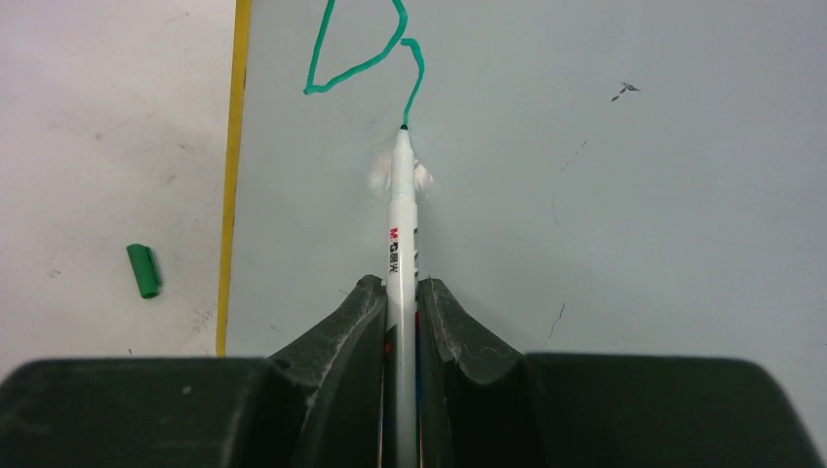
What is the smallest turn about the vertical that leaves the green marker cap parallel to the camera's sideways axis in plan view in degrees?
62°
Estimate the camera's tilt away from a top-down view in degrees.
24°
